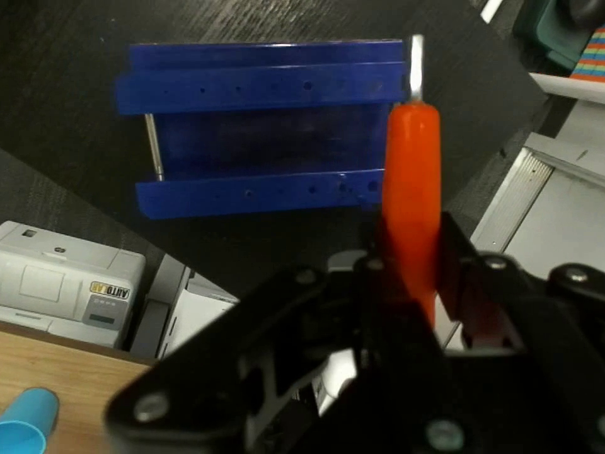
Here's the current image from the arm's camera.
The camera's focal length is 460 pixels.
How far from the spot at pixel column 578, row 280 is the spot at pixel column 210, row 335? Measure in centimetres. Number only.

9.1

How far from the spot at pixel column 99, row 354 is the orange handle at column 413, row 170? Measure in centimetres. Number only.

58.6

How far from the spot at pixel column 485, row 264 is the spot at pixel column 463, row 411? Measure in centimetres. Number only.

6.3

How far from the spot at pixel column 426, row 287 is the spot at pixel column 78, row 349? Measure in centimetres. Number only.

58.7

